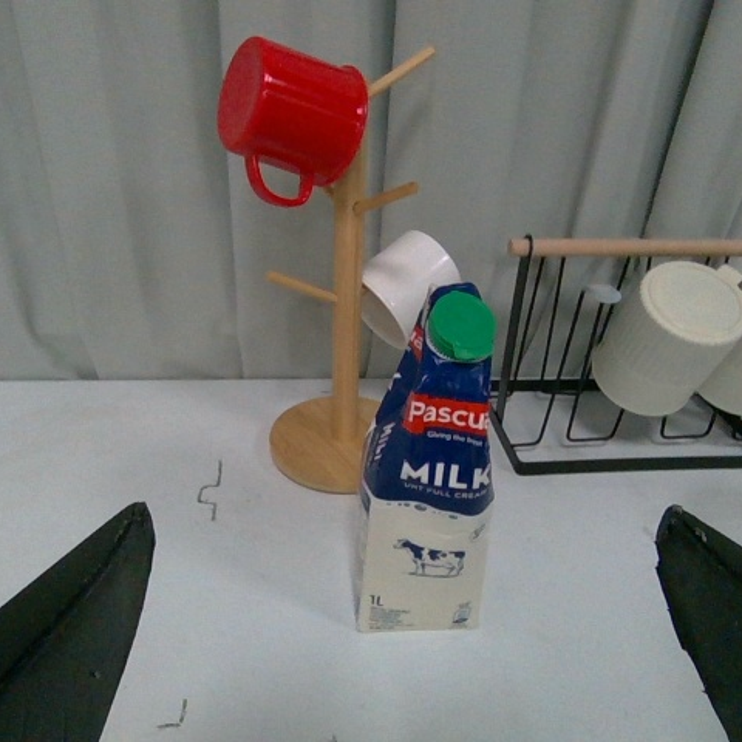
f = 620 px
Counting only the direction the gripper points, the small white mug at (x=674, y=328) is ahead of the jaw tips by 29.8 centimeters.
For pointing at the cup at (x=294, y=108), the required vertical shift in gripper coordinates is up.
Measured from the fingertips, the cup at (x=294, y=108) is 29.8 centimeters away.
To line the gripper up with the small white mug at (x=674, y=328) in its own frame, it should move 21.9 centimeters right and 10.7 centimeters down.
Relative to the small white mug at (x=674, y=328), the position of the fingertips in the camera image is lower.
